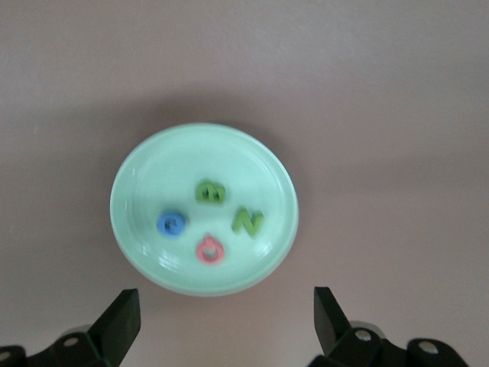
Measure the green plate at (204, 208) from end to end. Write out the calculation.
Physical size ≈ 19.8 cm
Endpoints: (110, 209), (298, 209)
Size in pixels = 298 − 110 = 188 px
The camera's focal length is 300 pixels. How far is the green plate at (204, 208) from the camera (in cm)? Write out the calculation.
Depth = focal length × physical size ÷ size in pixels = 300 × 19.8 ÷ 188 = 31.6 cm
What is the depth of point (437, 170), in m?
0.334
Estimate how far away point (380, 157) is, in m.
0.326
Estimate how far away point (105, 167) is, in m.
0.318
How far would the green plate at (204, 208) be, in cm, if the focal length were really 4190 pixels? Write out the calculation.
Depth = focal length × physical size ÷ size in pixels = 4190 × 19.8 ÷ 188 = 441.3 cm
